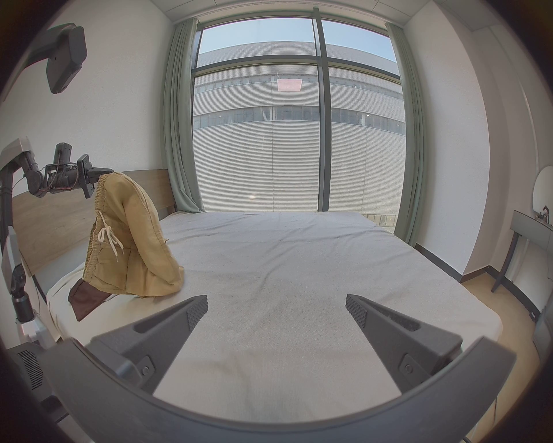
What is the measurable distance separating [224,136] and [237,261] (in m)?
1.335

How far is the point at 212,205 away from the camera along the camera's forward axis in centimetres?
157.4

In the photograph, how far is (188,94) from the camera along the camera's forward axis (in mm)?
1093

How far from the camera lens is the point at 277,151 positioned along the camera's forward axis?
142.8 centimetres

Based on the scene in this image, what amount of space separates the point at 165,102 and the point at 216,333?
6.397ft

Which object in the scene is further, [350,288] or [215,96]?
[215,96]

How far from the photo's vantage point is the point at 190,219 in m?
1.210

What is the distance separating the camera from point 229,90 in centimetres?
122.0

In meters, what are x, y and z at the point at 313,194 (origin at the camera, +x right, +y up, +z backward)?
(0.405, 0.292, -1.553)

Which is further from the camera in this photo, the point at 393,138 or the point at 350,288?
the point at 393,138

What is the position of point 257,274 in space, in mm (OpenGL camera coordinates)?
(-71, -197, -546)

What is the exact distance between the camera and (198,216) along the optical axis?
1304 mm

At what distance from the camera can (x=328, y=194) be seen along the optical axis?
4.624ft

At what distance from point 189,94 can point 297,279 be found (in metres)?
1.885

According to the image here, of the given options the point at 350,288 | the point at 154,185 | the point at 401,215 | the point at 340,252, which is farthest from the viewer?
the point at 401,215

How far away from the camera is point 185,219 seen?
1203 millimetres

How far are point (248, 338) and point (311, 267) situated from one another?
36.3cm

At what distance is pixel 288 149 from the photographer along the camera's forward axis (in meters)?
1.419

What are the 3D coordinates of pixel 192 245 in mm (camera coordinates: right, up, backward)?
(-463, -132, -757)

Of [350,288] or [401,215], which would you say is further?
[401,215]

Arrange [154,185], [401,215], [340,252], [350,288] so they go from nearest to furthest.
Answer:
[350,288] < [340,252] < [154,185] < [401,215]

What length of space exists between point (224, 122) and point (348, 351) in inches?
72.44

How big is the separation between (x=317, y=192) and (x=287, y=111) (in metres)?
0.903
